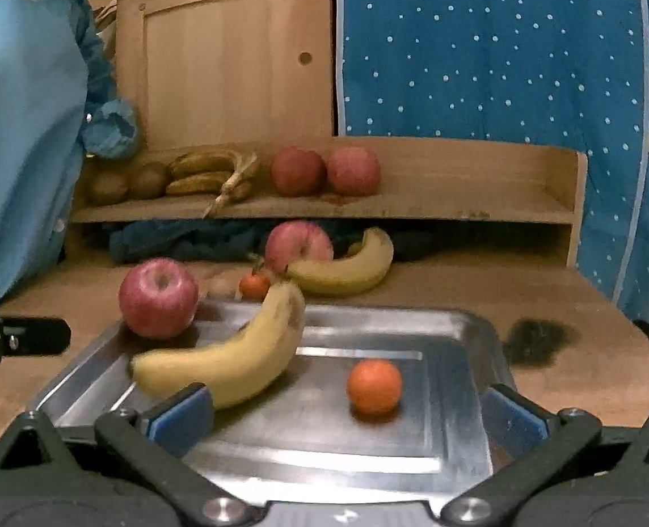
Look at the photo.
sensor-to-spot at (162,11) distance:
53.0 cm
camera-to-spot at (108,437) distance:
7.2 cm
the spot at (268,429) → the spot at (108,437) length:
16.8 cm
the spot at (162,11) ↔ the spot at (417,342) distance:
59.7 cm
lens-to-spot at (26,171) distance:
42.3 cm
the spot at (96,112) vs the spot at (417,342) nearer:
The spot at (417,342)
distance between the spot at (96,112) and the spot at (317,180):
36.0 cm
